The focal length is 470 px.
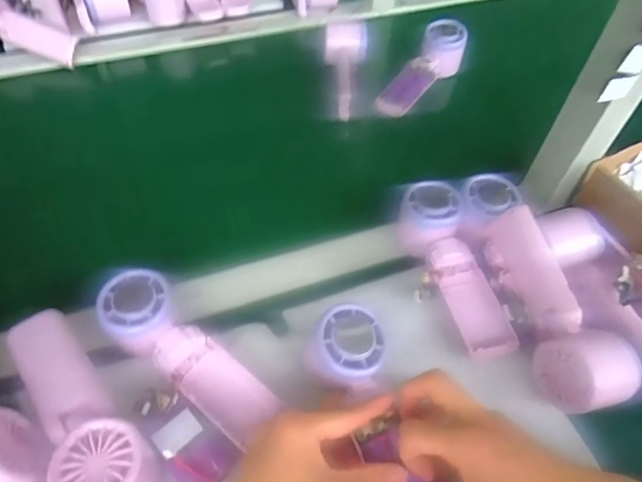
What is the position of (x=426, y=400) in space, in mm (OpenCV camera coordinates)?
(73, 110, 323)

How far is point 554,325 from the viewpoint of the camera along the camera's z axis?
37.1 centimetres

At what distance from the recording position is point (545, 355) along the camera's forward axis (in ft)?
1.203

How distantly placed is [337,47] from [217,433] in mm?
502

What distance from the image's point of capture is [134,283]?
0.370 m

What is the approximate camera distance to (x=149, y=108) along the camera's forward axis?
0.755m

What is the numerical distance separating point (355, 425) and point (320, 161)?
63.7cm

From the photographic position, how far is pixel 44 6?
0.634 m

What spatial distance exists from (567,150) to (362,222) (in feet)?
1.528

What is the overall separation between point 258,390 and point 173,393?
0.204 ft

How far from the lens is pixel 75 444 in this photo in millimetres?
288

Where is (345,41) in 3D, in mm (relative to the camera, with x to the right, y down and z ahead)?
(33, -265, 623)

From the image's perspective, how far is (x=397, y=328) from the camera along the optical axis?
1.385ft

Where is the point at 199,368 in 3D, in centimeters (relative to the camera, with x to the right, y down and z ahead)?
(-9.4, 9.9, 36.3)

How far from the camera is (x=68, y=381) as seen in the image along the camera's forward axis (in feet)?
1.085

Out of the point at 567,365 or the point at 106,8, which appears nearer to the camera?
the point at 567,365

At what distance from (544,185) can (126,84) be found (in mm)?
617

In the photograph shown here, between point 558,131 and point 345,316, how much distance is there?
0.903 ft

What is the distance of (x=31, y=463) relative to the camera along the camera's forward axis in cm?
29.1

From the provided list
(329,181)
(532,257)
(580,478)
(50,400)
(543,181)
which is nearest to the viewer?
(580,478)

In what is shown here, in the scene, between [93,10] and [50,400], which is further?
[93,10]

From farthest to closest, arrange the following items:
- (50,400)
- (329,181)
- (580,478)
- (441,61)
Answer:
(329,181) > (441,61) > (50,400) > (580,478)
